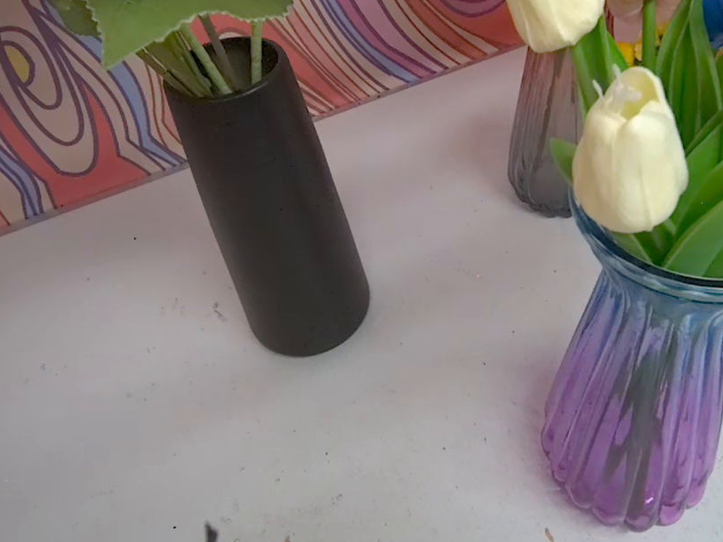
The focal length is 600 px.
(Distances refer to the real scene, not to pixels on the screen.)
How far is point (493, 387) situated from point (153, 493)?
0.789 ft

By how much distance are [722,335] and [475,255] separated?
280mm

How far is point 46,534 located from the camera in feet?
1.41

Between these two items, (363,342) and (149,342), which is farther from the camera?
(149,342)

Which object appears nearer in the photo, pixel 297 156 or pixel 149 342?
pixel 297 156

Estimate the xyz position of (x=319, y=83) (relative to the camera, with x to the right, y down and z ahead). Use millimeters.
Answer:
(-43, -205, 705)

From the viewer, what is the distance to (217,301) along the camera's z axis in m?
0.53

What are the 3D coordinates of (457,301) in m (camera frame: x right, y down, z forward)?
(0.082, 0.023, 0.486)

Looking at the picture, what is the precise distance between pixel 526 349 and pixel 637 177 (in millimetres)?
302

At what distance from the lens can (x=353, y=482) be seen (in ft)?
1.33

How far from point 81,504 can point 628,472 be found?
354 mm

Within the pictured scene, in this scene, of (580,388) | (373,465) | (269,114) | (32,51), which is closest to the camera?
(580,388)

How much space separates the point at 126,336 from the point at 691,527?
0.44 m

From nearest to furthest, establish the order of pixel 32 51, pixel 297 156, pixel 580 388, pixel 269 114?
pixel 580 388 < pixel 269 114 < pixel 297 156 < pixel 32 51

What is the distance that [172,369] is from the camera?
49.6cm

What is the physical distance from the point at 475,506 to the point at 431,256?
211mm

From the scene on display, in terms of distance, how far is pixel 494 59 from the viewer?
0.71 metres

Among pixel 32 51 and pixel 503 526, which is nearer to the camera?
pixel 503 526

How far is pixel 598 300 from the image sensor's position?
274mm

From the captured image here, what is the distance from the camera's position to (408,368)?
45.5 centimetres

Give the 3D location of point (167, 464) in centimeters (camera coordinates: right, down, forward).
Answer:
(-12.9, 12.5, 44.4)

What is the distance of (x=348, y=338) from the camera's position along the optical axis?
0.48 m

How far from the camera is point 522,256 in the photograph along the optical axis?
0.51 metres
